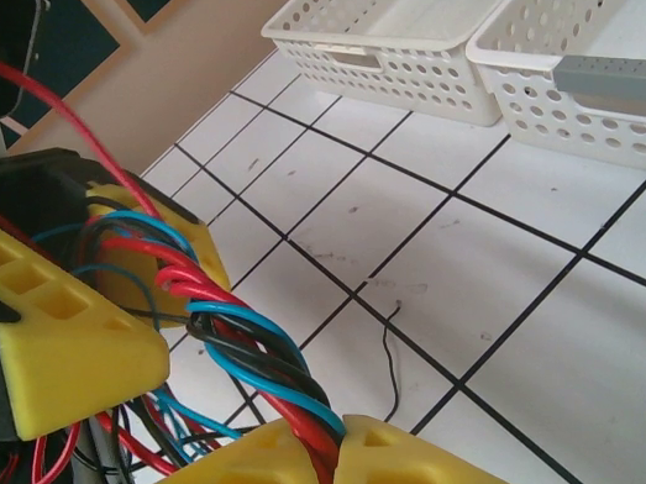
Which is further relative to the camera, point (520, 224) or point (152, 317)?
point (520, 224)

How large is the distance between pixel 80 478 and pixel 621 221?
39.5cm

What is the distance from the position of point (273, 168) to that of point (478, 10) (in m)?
0.241

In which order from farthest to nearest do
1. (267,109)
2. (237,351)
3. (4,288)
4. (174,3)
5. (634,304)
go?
1. (174,3)
2. (267,109)
3. (634,304)
4. (4,288)
5. (237,351)

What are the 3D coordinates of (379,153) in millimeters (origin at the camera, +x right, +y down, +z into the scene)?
(47, -73, 412)

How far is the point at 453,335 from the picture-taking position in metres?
0.278

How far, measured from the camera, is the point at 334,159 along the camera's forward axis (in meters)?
0.440

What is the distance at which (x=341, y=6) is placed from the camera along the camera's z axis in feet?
1.729

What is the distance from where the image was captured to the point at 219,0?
0.670 m

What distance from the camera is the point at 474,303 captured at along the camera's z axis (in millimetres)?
284

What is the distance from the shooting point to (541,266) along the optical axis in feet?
0.908

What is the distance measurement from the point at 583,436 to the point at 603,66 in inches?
6.72

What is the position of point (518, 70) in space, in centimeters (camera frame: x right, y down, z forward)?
(10.8, -9.5, 27.5)

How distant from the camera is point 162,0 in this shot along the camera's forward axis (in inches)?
25.03

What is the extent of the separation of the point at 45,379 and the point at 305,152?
378 millimetres

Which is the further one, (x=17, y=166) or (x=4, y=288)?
(x=17, y=166)

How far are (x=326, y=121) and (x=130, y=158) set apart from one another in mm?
336

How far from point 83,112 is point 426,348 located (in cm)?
55.9

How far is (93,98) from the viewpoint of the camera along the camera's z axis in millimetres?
632

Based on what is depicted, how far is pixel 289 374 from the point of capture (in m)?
0.082

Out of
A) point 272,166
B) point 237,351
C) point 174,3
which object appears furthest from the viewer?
point 174,3

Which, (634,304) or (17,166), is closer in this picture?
(17,166)

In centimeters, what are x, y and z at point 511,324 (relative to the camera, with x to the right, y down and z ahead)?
(10.3, 4.5, 26.4)
